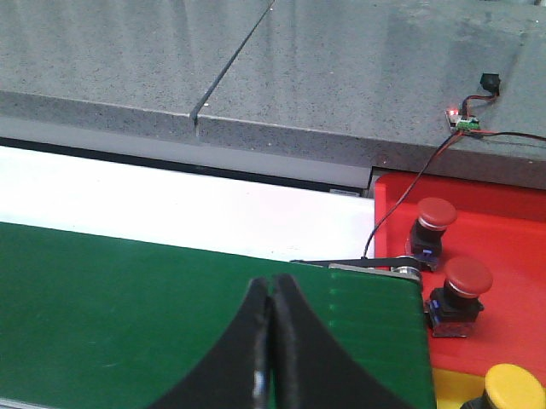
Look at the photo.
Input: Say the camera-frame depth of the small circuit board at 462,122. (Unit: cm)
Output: Approx. 48 centimeters
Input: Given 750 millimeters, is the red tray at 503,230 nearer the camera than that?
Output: Yes
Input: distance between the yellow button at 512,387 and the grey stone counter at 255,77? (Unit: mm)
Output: Approx. 460 millimeters
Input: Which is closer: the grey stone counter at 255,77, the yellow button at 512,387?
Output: The yellow button
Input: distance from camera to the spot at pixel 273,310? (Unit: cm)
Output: Approx. 9 centimeters
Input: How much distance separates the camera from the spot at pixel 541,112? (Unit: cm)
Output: Approx. 53 centimeters
